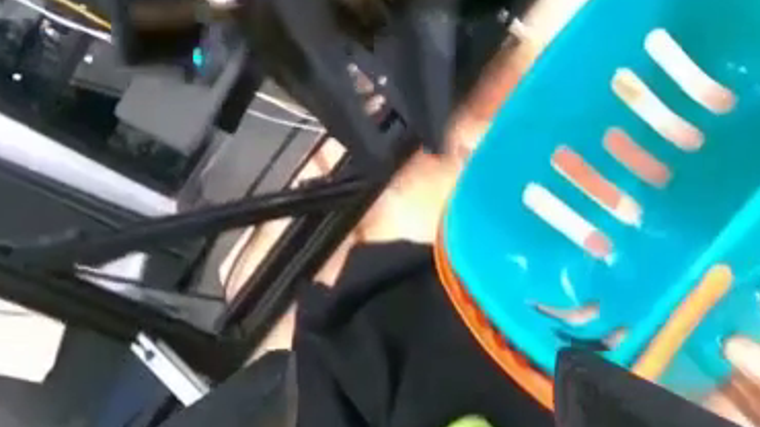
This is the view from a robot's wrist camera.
Move the basket at [666, 185], not the camera: which way, horizontally, gets it centred in the image?
=> left
Hey, if I nudge the gripper 20 inches forward, are the fingertips going to end up short of the basket at [666, 185]? Write 1 for yes and 0 for no.
=> 0
